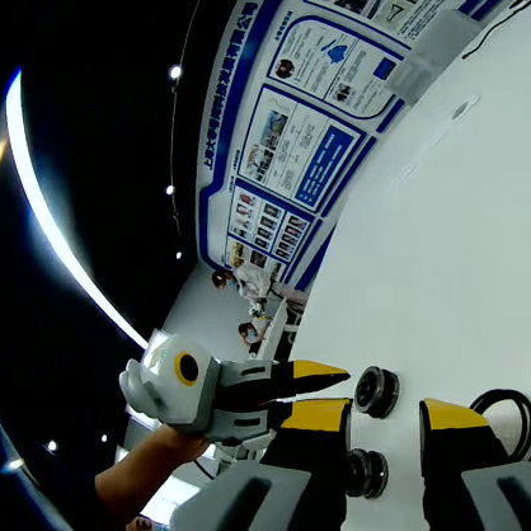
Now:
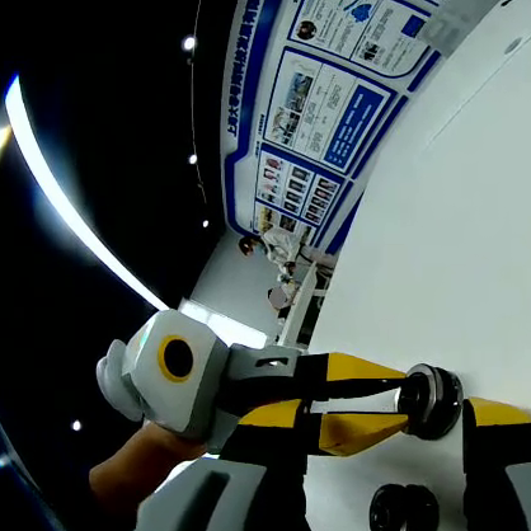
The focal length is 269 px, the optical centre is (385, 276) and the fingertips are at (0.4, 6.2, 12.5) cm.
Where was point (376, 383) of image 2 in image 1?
[327, 377]
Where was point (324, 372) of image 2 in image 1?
[292, 373]
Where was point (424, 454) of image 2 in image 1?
[372, 428]
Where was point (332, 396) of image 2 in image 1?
[298, 392]
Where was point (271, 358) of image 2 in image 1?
[252, 368]
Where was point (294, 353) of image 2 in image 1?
[269, 363]
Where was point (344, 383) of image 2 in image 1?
[304, 378]
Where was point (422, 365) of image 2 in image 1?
[373, 367]
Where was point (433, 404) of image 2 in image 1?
[378, 393]
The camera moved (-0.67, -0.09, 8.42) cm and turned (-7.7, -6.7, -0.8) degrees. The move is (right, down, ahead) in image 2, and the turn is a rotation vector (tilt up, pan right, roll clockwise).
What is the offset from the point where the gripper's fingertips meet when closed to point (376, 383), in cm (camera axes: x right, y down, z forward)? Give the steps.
Match in image 1: (327, 377)
Lens distortion: too large to triangulate
Estimated depth ≈ 14.6 cm
Right of the camera ≈ -0.5 cm
Down from the camera ≈ 6.1 cm
Offset = (right, down, depth) - fingertips = (-0.5, 6.1, 14.6) - (0.4, 6.2, 12.5) = (-0.9, -0.1, 2.1) cm
Between the fingers? no
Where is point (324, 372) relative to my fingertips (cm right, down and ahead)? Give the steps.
Match in image 1: (292, 373)
Lens distortion: too large to triangulate
Estimated depth ≈ 15.0 cm
Right of the camera ≈ -3.6 cm
Down from the camera ≈ 5.7 cm
Offset = (right, down, depth) - fingertips = (-3.6, 5.7, 15.0) - (0.4, 6.2, 12.5) = (-4.0, -0.5, 2.5) cm
Between the fingers? no
